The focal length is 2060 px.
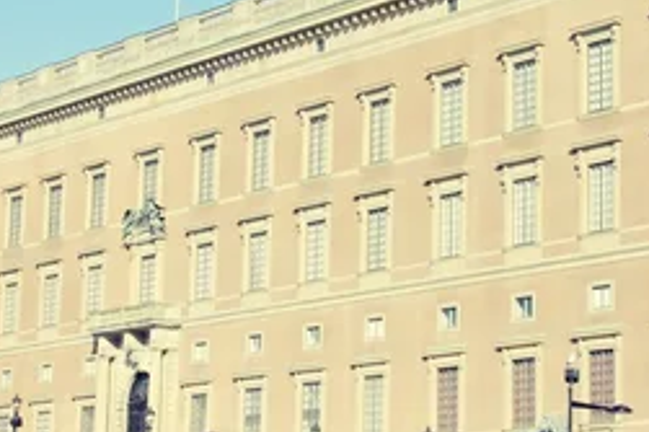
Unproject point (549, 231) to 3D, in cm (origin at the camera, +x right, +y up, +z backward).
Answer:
(667, -47, -6091)

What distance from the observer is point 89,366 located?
265 ft

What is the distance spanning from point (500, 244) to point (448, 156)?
3.93 m

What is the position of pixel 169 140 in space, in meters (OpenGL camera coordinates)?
(-5.94, 2.88, -79.18)

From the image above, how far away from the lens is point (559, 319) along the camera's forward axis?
59946 mm

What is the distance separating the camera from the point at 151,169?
263ft

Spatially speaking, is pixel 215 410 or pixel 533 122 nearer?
pixel 533 122

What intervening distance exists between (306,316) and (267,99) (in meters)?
8.66

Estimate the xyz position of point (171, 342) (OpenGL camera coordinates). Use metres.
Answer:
(-5.63, -4.67, -76.82)

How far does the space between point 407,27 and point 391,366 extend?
11.2 metres

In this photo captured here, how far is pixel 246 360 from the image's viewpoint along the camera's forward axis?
73018mm

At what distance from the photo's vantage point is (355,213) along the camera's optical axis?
69.1 m

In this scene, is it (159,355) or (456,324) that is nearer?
(456,324)

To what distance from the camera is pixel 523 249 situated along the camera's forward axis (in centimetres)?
6175

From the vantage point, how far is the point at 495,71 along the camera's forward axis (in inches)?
2512

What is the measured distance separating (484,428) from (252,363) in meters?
13.3

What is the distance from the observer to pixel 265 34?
73799 mm

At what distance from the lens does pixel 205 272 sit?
76374 millimetres

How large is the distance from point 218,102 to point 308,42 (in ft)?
19.1

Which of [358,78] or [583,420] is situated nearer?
[583,420]

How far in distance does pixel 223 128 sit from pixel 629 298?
22967 millimetres
